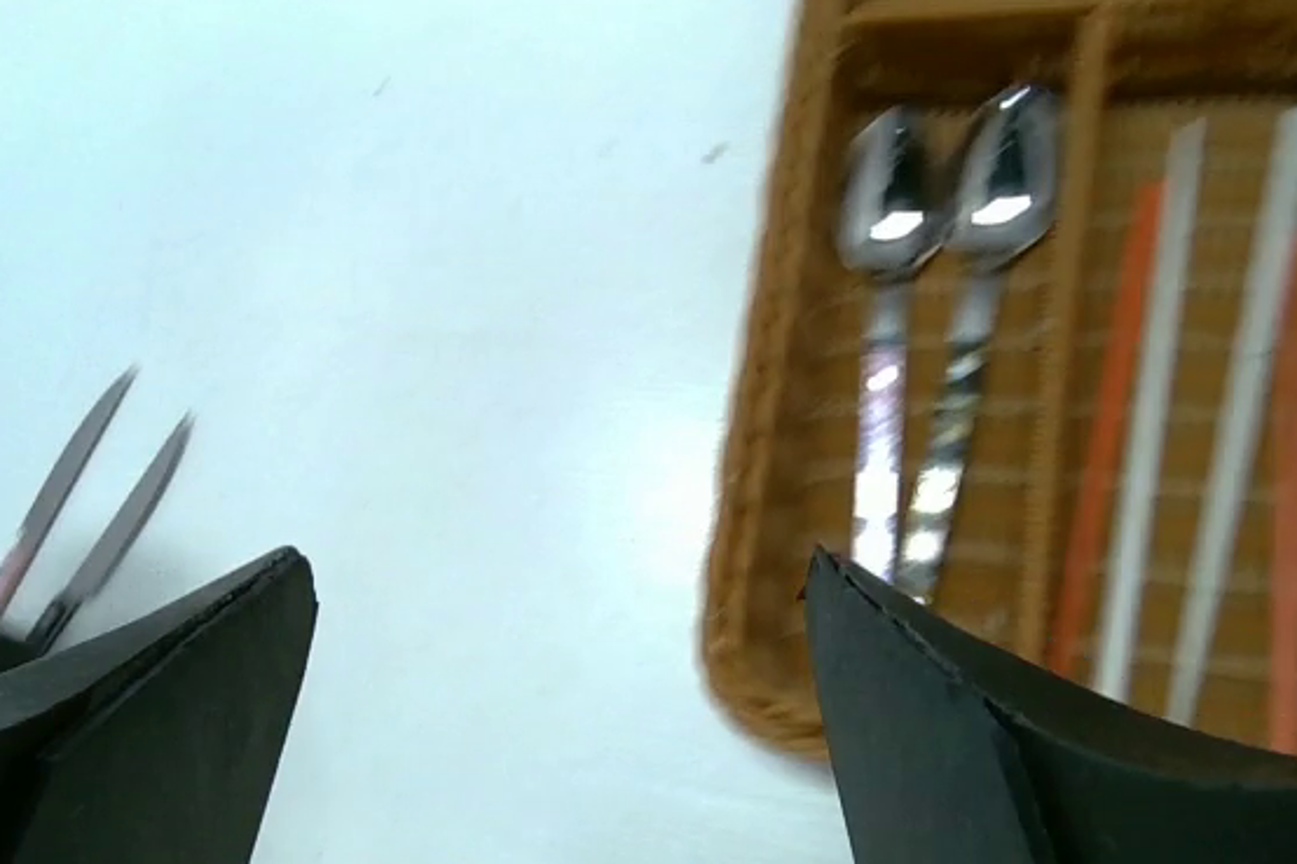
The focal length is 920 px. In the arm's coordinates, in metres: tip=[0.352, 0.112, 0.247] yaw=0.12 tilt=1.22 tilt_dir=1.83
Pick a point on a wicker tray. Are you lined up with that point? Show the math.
Wicker tray: pixel (1176, 8)
Where the gripper would land if lowered straight down: (771, 671)
Offset right in the picture ~ 0.152 m
Offset up in the picture ~ 0.217 m
Picture right, in the arm's axes = (cos(yaw), sin(yaw)) = (cos(0.12), sin(0.12)) = (0.993, 0.120)
Picture up, in the arm's axes = (-sin(yaw), cos(yaw)) = (-0.120, 0.993)
Move = offset right * picture right + offset up * picture up = 0.152 * (0.993, 0.120) + 0.217 * (-0.120, 0.993) = (0.125, 0.234) m
New position = tip + move = (0.352, 0.112) + (0.125, 0.234) = (0.477, 0.346) m
Distance to move = sqrt(0.125**2 + 0.234**2) = 0.265 m
Lined up (within 0.02 m)? 0.265 >= 0.02, so no
